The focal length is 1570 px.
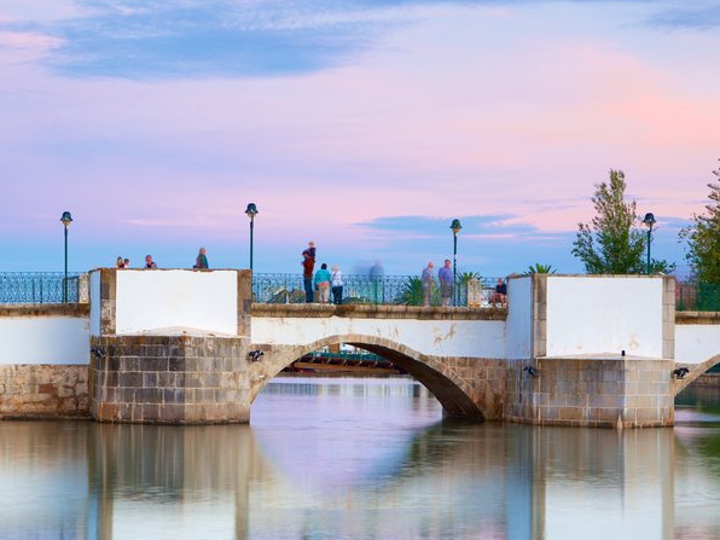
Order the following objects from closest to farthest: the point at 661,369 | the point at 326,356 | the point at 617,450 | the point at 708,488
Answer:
the point at 708,488, the point at 617,450, the point at 661,369, the point at 326,356

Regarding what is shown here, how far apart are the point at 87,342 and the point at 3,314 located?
1.78 meters

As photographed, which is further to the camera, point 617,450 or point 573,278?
point 573,278

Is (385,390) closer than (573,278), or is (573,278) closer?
(573,278)

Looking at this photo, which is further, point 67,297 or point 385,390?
point 385,390

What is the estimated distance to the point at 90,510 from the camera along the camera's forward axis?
16.8 metres

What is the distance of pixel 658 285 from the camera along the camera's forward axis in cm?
3204

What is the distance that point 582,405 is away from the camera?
101ft

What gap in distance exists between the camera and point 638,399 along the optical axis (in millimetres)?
30763

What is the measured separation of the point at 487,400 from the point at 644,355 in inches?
131

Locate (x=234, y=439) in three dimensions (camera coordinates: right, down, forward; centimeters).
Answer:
(-212, 287, 2658)

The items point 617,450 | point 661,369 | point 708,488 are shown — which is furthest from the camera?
point 661,369

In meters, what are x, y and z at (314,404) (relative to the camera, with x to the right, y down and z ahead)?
(-1.21, 3.57, 41.91)

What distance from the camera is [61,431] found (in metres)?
27.4

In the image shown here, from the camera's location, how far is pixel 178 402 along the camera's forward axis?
94.9ft

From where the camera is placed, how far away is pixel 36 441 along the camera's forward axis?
25.4 m

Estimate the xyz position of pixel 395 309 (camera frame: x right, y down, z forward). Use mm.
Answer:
(717, 805, 31849)

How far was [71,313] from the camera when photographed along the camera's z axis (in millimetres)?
30759

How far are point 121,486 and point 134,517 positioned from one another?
9.43 ft

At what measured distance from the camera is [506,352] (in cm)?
3274

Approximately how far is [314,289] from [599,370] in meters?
6.26

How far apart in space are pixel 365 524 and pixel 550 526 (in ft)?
6.27

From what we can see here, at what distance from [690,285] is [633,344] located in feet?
15.7
